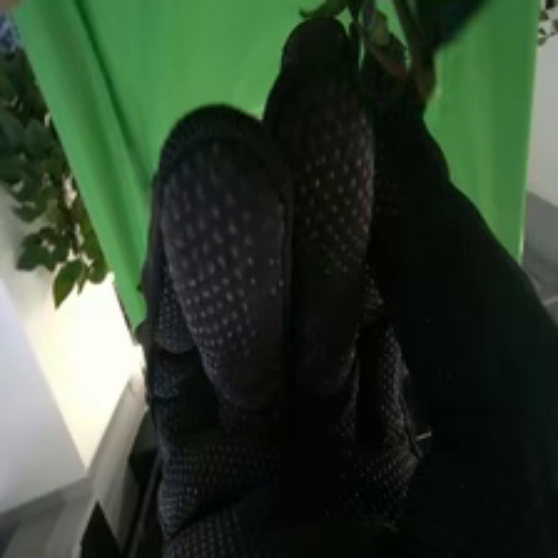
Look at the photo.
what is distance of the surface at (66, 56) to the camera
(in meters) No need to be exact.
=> 1.1 m
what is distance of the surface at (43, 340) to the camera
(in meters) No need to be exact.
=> 2.4 m
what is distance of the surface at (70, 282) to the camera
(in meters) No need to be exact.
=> 2.6 m
